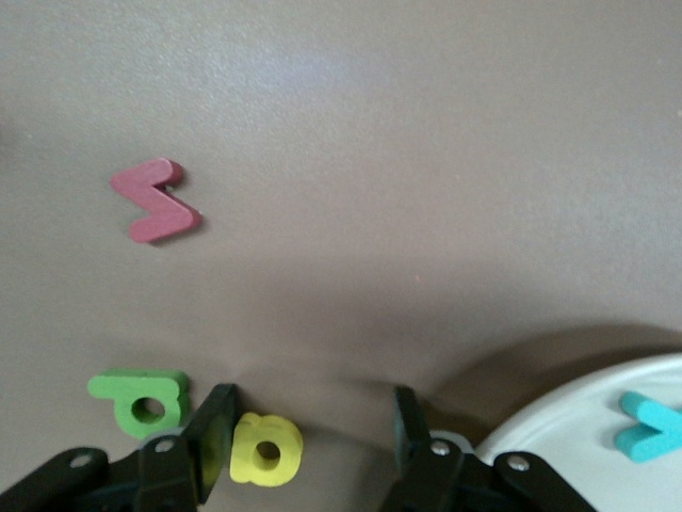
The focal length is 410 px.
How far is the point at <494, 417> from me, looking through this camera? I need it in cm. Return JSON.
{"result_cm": 15}

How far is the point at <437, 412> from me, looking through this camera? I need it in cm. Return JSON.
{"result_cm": 15}

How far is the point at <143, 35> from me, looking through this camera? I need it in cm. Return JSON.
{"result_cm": 14}

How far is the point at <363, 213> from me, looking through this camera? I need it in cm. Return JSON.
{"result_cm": 14}

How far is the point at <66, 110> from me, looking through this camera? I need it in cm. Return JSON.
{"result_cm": 14}

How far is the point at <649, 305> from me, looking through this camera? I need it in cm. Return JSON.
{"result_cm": 15}

